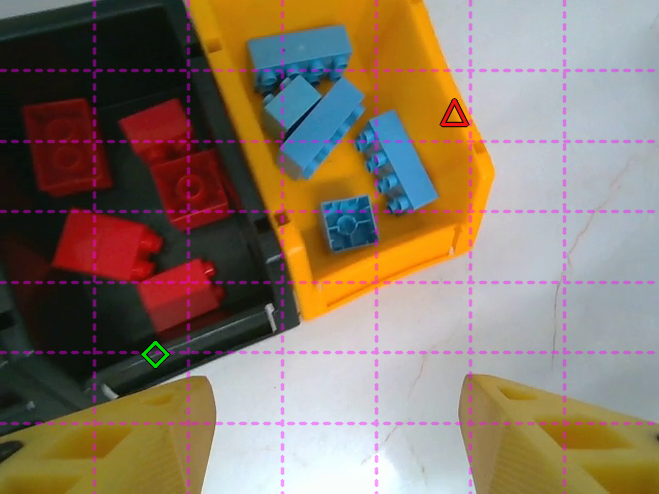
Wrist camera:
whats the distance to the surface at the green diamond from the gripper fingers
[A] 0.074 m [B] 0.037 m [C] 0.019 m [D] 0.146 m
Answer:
[D] 0.146 m
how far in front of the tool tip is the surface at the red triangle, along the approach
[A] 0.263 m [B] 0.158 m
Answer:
[B] 0.158 m
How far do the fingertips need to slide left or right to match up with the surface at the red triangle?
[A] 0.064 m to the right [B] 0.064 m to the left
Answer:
[A] 0.064 m to the right
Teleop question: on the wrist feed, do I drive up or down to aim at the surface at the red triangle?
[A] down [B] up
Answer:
[B] up
